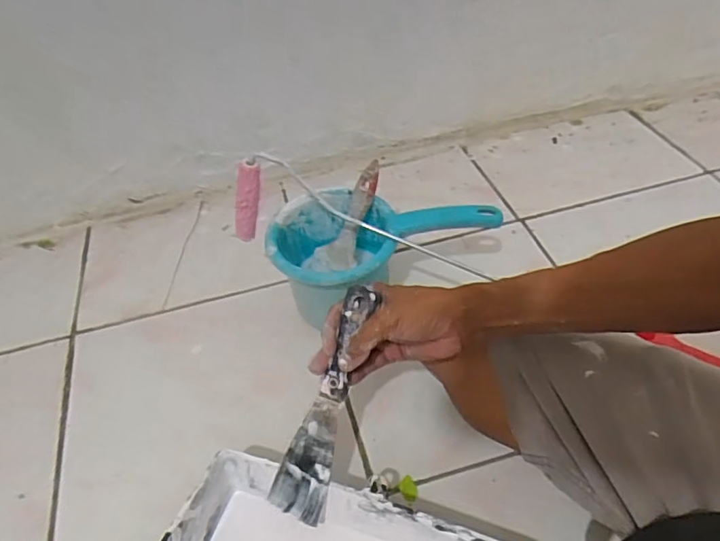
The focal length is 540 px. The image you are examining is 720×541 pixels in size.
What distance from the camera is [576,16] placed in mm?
875

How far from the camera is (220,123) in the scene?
80.0cm

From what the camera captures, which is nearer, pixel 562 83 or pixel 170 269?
pixel 170 269

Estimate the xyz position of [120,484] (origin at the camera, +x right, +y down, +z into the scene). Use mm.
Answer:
(-243, 218, 548)

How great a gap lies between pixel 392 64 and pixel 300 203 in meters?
0.32

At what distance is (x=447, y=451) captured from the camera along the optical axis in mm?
551

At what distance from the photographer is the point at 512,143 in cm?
91.7

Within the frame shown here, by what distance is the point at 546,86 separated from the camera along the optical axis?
3.076ft

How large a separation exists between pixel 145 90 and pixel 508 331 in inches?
23.33

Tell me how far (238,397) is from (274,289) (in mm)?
152

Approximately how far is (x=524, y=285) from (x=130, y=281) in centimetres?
56.0

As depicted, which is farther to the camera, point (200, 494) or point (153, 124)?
point (153, 124)

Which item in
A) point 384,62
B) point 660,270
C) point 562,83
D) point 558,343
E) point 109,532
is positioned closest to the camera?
point 660,270

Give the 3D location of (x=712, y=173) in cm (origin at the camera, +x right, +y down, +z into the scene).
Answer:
(53.1, -14.6, 81.4)

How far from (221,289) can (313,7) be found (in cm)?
38.4

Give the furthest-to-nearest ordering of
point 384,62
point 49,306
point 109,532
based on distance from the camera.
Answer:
1. point 384,62
2. point 49,306
3. point 109,532

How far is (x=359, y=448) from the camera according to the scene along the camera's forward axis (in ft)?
1.82

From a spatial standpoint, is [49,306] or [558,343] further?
[49,306]

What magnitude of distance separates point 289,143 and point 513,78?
393mm

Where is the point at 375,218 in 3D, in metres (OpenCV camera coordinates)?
(0.018, -0.061, 0.635)

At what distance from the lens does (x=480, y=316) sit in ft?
1.41

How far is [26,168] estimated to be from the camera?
803mm

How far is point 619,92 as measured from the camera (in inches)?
38.14
